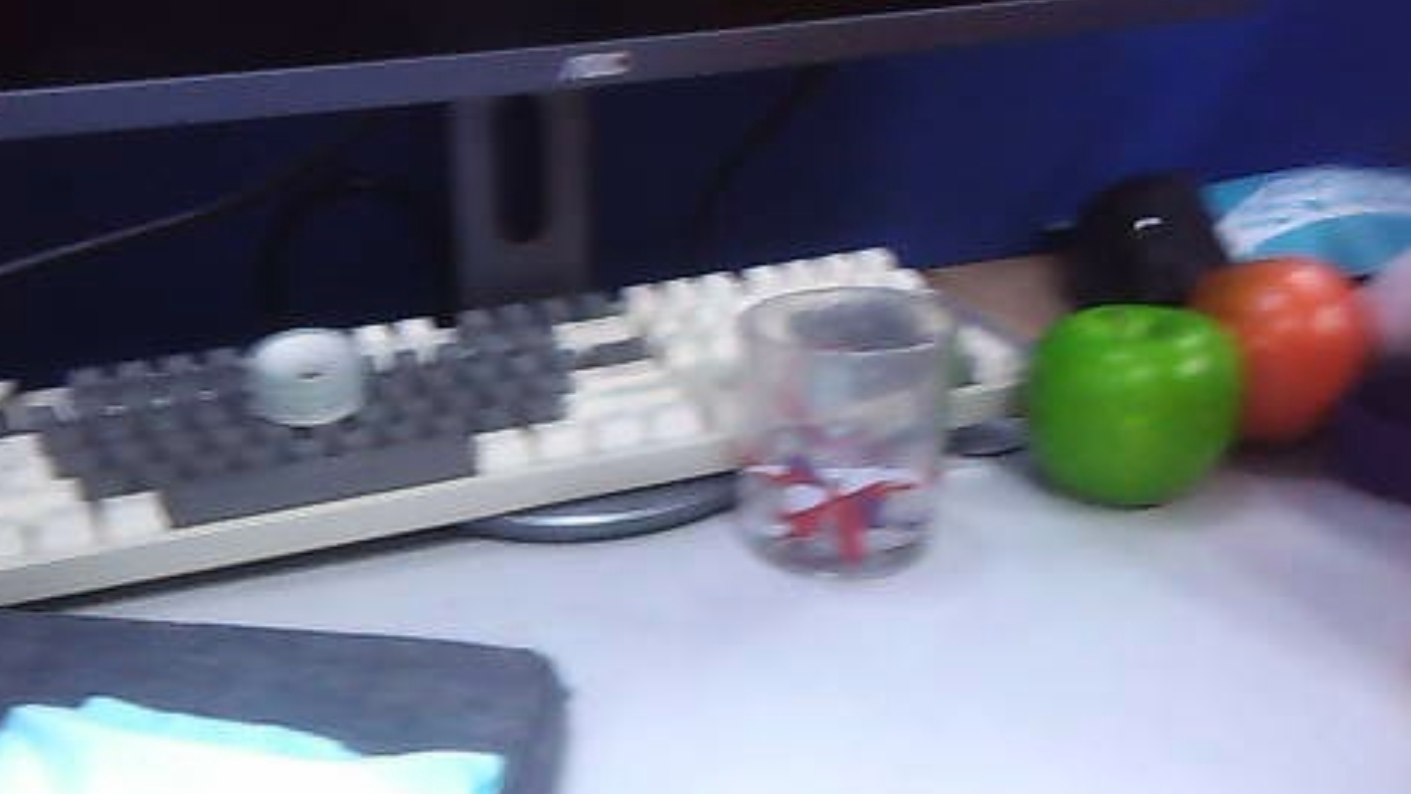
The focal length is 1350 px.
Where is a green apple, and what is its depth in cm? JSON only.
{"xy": [1132, 383], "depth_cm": 52.0}
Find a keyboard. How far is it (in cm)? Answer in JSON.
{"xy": [135, 473], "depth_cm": 53.1}
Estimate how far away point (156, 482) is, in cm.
52.5
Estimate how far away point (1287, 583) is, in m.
0.487
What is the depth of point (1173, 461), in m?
0.527
